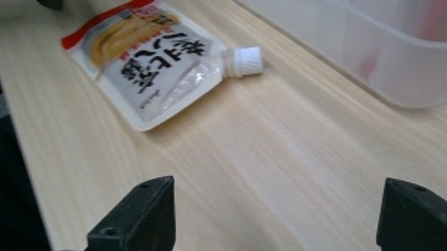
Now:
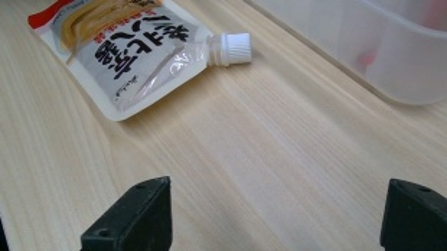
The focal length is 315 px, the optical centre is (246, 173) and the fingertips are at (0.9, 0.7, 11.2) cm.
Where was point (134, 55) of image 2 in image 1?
[156, 71]
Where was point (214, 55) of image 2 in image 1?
[228, 68]
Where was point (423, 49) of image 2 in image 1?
[418, 58]
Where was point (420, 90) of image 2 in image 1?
[419, 94]
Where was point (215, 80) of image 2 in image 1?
[230, 90]
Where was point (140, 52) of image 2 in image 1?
[161, 68]
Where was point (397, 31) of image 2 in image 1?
[394, 42]
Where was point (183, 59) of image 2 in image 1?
[200, 73]
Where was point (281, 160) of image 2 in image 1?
[291, 162]
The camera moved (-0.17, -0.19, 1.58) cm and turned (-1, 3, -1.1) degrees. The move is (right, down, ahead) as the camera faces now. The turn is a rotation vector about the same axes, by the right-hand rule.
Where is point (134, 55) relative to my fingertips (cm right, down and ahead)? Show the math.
Same point in image 1: (156, 71)
Lens distortion: small
Without the rotation = (156, 71) rotated by (1, -3, 1.1) degrees = (139, 61)
Parallax in y = 61 - 55 = 6 px, too small to triangulate
Estimated depth: about 18.9 cm
Right of the camera = (x - centre x) * depth / focal length = (134 - 246) * 18.9 / 315 = -6.7 cm
Down from the camera = (y - centre y) * depth / focal length = (55 - 173) * 18.9 / 315 = -7.1 cm
From the fingertips = (right, down, depth) - fingertips = (-6.7, -7.1, 18.9) - (0.9, 0.7, 11.2) = (-7.6, -7.8, 7.7) cm
Between the fingers? no
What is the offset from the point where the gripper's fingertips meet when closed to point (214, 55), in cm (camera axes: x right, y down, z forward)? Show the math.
Same point in image 1: (228, 68)
Lens distortion: small
Without the rotation = (228, 68) rotated by (1, -3, 1.1) degrees = (213, 61)
Parallax in y = 61 - 55 = 6 px, too small to triangulate
Estimated depth: about 18.8 cm
Right of the camera = (x - centre x) * depth / focal length = (214 - 246) * 18.8 / 315 = -1.9 cm
Down from the camera = (y - centre y) * depth / focal length = (55 - 173) * 18.8 / 315 = -7.0 cm
From the fingertips = (right, down, depth) - fingertips = (-1.9, -7.0, 18.8) - (0.9, 0.7, 11.2) = (-2.8, -7.7, 7.6) cm
Between the fingers? no
